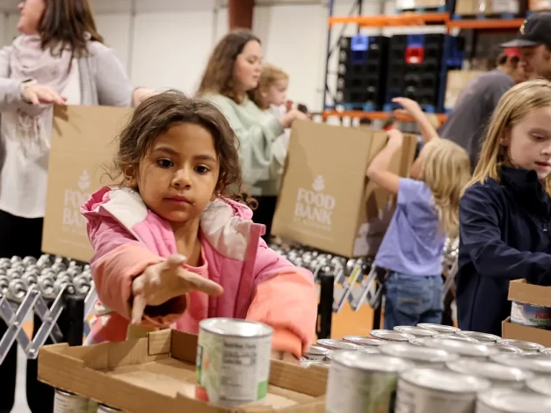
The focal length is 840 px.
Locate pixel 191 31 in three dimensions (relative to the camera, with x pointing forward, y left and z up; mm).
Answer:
(14727, 1483, 3081)

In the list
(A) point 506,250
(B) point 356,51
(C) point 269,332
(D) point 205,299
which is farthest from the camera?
(B) point 356,51

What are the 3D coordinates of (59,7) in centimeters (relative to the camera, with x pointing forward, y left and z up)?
(311, 80, 74)

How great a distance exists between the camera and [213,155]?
1624 mm

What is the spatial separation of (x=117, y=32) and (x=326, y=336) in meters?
13.1

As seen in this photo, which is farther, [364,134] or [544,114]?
[364,134]

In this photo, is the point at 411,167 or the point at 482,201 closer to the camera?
the point at 482,201

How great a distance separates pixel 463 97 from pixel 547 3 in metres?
3.51

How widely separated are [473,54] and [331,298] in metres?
5.07

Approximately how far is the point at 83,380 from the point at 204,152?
0.58 metres

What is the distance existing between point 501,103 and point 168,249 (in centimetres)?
140

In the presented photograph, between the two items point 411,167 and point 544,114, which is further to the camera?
point 411,167

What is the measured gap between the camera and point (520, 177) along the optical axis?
8.07ft

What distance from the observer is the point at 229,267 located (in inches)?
62.5

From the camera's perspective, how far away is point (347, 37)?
816 centimetres

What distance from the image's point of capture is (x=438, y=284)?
3835mm

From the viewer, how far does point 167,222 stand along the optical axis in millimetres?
1612

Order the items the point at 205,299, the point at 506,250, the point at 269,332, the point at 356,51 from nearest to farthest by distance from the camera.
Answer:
1. the point at 269,332
2. the point at 205,299
3. the point at 506,250
4. the point at 356,51

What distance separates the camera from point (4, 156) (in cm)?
321

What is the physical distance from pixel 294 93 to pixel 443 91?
19.7 ft

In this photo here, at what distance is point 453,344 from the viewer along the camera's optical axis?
4.32 ft

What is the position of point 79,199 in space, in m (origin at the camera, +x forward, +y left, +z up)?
(3.10, 0.73, 0.02)

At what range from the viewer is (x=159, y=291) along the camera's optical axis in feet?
3.93
